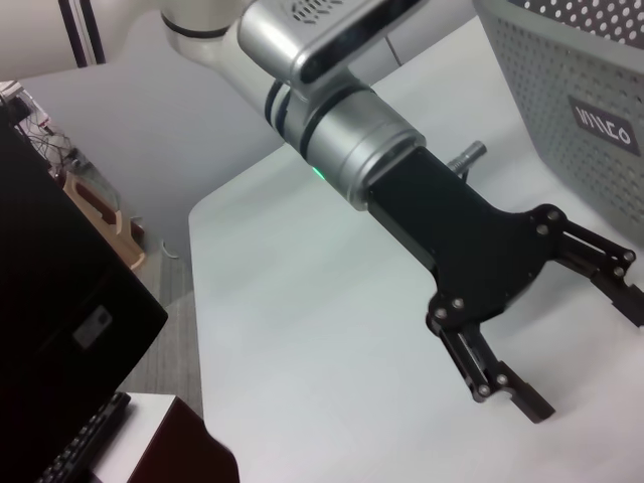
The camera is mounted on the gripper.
### What's the distance from my viewpoint to the point at (614,372) in cm?
33 centimeters

### Along the viewing direction, how far away is the point at (361,231) in cm?
55 centimeters

### Say the depth of the point at (363,235). In cm, please.
54 centimeters

### Which is closer: the point at (479,257), the point at (64,85)?
The point at (479,257)

### I'd like to know the distance between the point at (479,257) and the point at (361,231). In cm, please.
24 centimeters

### Depth reading at the point at (250,237) in cm?
65 centimeters

### Say the depth of the point at (411,103). In cm, please.
67 centimeters

